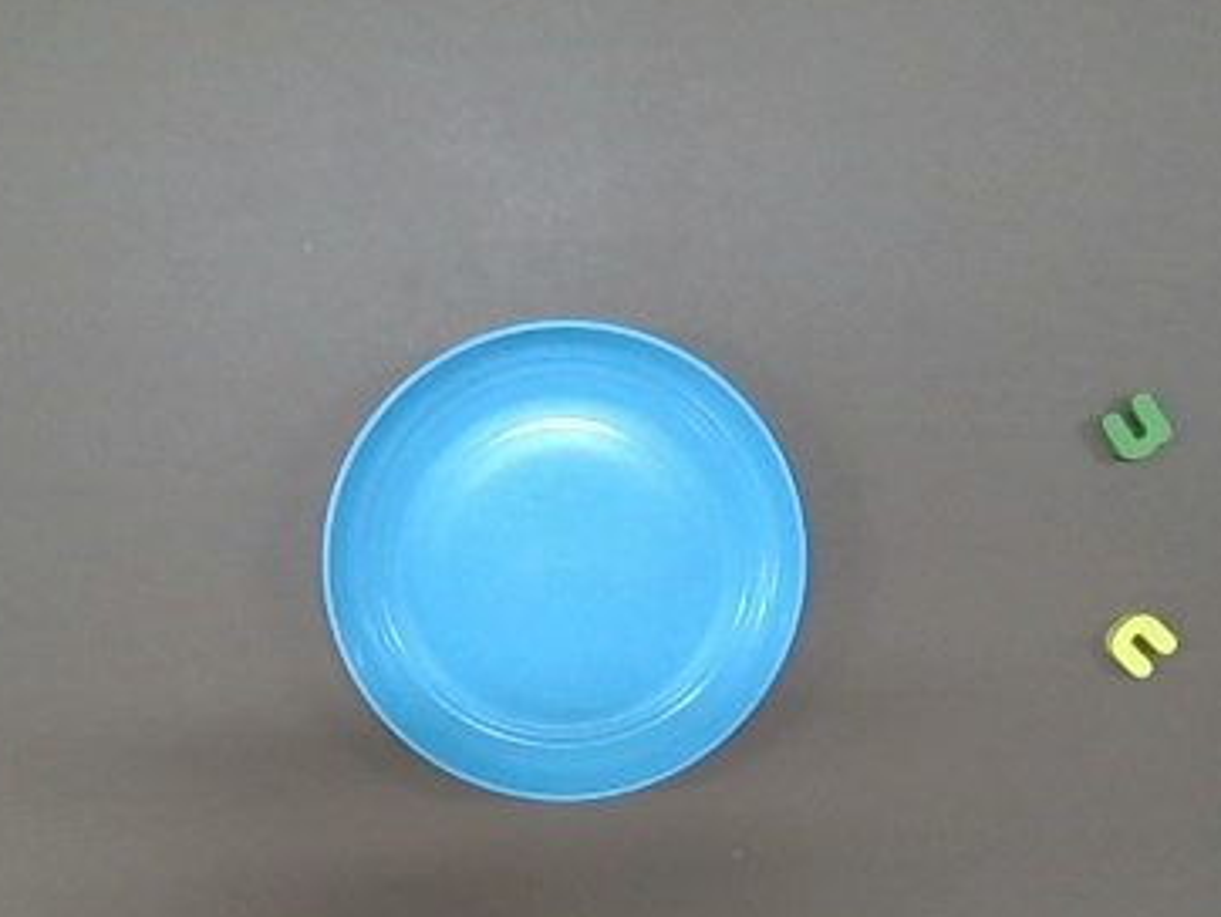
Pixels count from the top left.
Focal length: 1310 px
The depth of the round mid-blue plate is 54.9 centimetres.
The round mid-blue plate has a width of 19.5 centimetres.
